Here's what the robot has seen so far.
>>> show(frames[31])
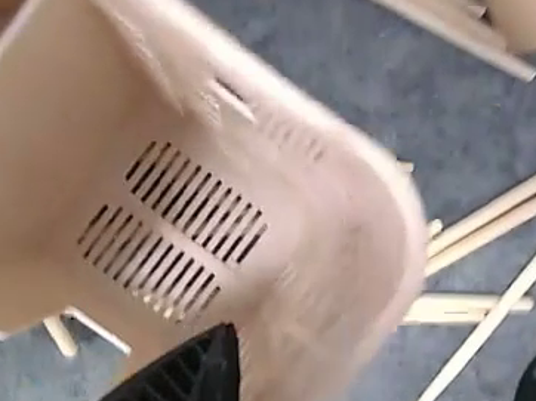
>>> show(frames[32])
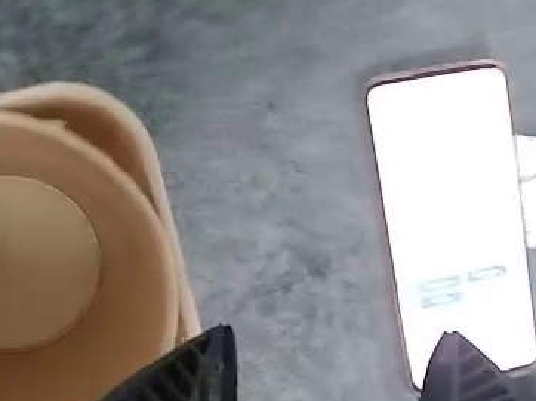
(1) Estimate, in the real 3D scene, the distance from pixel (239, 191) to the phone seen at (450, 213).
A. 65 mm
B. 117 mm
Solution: B. 117 mm
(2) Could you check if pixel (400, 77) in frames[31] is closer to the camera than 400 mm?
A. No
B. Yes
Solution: B. Yes
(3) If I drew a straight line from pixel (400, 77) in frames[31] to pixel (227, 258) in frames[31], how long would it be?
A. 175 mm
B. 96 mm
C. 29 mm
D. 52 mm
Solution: B. 96 mm
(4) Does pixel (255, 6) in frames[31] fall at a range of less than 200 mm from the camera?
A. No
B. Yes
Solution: A. No
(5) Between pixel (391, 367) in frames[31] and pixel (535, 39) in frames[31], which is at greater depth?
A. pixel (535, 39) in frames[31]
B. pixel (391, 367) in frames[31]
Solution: B. pixel (391, 367) in frames[31]
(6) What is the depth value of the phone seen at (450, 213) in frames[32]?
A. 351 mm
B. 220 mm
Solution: A. 351 mm
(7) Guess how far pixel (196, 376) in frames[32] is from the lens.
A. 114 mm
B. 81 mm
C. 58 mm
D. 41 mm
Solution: A. 114 mm
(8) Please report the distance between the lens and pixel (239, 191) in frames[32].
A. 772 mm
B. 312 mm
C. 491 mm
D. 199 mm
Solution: B. 312 mm
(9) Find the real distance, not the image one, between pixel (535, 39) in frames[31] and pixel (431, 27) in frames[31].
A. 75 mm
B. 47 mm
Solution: B. 47 mm
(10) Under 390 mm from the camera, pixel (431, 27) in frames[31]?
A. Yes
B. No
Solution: A. Yes
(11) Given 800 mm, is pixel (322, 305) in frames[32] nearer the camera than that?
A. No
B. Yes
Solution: B. Yes
